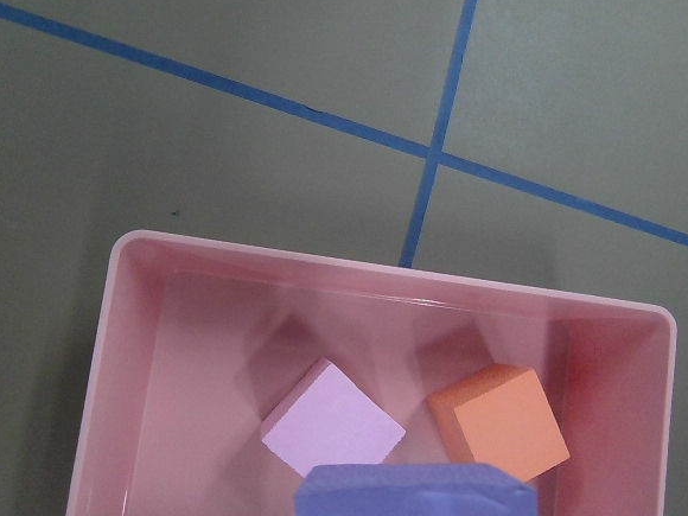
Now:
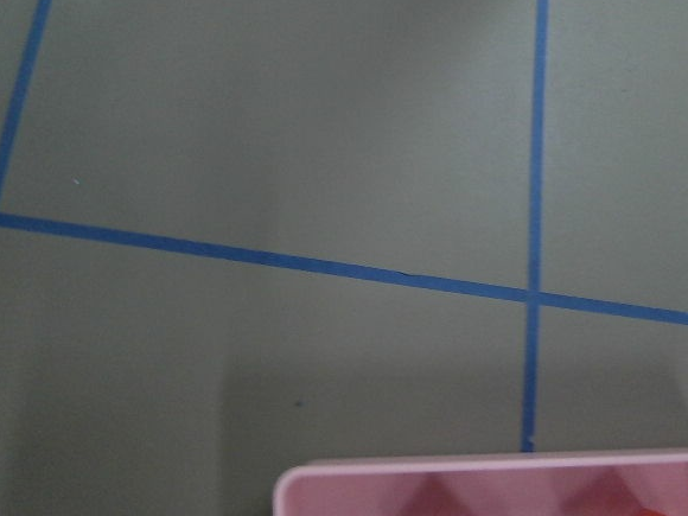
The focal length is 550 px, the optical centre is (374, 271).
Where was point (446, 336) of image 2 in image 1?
[341, 176]
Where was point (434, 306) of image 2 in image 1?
[334, 145]
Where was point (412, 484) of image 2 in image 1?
[281, 306]
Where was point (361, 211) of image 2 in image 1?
[276, 36]
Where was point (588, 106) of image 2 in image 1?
out of view
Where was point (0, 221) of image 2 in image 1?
out of view
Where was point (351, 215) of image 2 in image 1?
[266, 38]
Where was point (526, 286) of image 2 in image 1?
[429, 143]
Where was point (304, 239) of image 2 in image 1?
[213, 52]
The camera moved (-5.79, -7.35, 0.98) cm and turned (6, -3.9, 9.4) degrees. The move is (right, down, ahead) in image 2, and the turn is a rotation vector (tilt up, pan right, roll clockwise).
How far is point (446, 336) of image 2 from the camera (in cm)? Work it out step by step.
Same point in image 1: (341, 176)
Lens distortion: small
Corrected for the turn = (341, 176) rotated by (-6, 3.9, -9.4) degrees = (368, 238)
Disparity in y = 238 - 336 = -98 px
Pixels from centre = 238 - 271 = -33 px
Depth = (focal length * move down - pixels from centre * move ahead) / disparity = (550 * (-7.35) - (-33) * 0.98) / (-98) = (-4042.5 - (-32.34)) / (-98) = -4010.16 / (-98) = 40.9 cm
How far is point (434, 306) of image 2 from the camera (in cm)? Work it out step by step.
Same point in image 1: (334, 145)
Lens distortion: small
Corrected for the turn = (334, 145) rotated by (-6, 3.9, -9.4) degrees = (357, 209)
Disparity in y = 209 - 306 = -97 px
Pixels from centre = 209 - 271 = -62 px
Depth = (focal length * move down - pixels from centre * move ahead) / disparity = (550 * (-7.35) - (-62) * 0.98) / (-97) = (-4042.5 - (-60.76)) / (-97) = -3981.74 / (-97) = 41.0 cm
